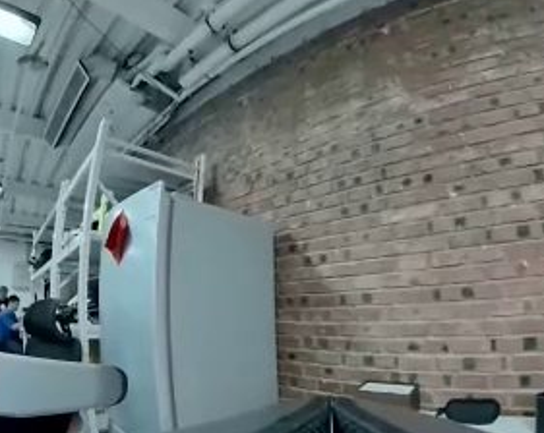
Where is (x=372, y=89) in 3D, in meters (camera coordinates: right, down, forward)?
(0.416, -0.562, 1.181)

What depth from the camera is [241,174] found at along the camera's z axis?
5.307ft

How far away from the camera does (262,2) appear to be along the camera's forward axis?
1.423 metres

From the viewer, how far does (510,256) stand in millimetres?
706

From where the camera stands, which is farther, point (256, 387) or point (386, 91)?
point (386, 91)

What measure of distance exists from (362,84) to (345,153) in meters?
0.343

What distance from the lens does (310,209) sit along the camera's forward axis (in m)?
1.257

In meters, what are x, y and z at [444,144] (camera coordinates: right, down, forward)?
(0.605, -0.278, 0.927)

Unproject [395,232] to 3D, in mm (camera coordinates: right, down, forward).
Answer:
(442, 53, 980)

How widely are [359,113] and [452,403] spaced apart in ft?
3.801

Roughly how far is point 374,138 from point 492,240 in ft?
1.993

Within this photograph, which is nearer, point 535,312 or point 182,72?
point 535,312

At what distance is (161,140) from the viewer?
7.950ft

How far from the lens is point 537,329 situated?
59.8 cm

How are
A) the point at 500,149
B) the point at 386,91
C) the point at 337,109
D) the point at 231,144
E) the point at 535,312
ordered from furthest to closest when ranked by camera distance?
1. the point at 231,144
2. the point at 337,109
3. the point at 386,91
4. the point at 500,149
5. the point at 535,312

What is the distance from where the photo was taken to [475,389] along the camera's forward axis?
2.206 ft

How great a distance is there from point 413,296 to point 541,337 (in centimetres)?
43.6

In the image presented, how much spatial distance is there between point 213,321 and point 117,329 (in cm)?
36.0

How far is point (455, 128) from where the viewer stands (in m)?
0.909

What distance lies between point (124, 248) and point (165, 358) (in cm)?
40.5

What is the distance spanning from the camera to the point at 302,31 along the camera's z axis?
1.534m

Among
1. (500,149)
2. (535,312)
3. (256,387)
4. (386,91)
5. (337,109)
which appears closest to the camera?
(535,312)

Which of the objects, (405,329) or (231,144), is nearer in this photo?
(405,329)
